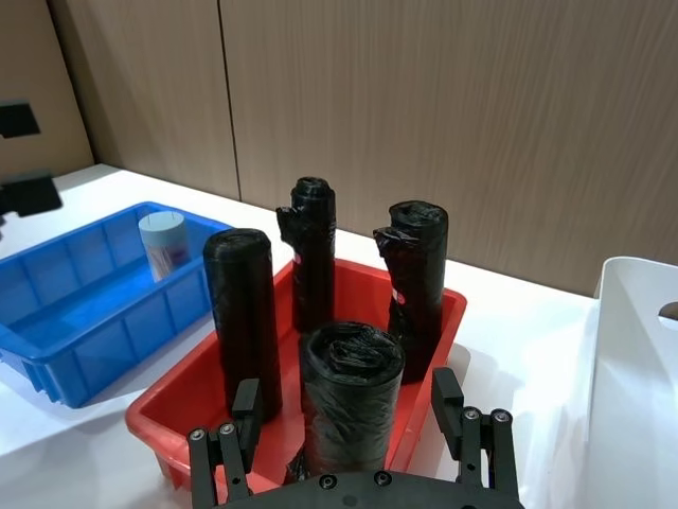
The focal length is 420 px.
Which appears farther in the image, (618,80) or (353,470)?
(618,80)

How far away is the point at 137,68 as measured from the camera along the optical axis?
0.70m

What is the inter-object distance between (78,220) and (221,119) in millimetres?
277

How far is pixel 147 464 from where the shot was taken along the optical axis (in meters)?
0.31

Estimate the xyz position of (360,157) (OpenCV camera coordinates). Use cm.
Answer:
(3.3, -13.4, 57.2)

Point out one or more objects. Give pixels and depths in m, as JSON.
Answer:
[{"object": "short black roll", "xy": [349, 393], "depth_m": 0.176}, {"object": "blue box", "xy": [73, 339], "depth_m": 0.321}]

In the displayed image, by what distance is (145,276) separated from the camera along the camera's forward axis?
1.704ft

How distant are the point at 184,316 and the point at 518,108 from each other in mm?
419

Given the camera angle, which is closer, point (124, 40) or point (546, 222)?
point (546, 222)

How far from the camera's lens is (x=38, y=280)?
442 mm

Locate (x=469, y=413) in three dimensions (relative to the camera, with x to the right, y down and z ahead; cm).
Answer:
(4.5, 5.3, 13.9)

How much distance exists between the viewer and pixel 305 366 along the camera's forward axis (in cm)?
18.9

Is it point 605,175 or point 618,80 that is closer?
point 618,80

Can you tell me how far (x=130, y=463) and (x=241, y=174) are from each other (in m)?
0.48

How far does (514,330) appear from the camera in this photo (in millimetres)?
453

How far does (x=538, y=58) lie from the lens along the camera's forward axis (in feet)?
1.38

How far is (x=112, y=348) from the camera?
1.181 ft

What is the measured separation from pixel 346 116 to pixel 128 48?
0.41 metres
